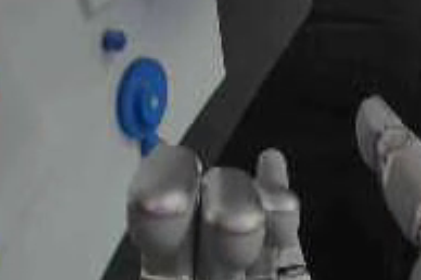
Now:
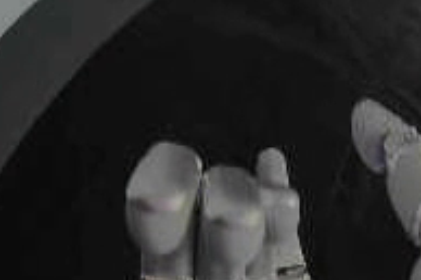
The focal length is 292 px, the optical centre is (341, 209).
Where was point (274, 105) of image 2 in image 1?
[326, 214]
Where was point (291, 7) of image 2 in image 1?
[317, 110]
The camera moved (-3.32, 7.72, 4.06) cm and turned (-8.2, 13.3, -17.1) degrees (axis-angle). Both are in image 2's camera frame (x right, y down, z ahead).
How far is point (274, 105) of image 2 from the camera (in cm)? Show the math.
In image 1: (326, 214)
Lens distortion: too large to triangulate
Depth by eye ≈ 73.4 cm
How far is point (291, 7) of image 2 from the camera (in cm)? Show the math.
In image 1: (317, 110)
Lens distortion: too large to triangulate
Depth by eye ≈ 88.1 cm
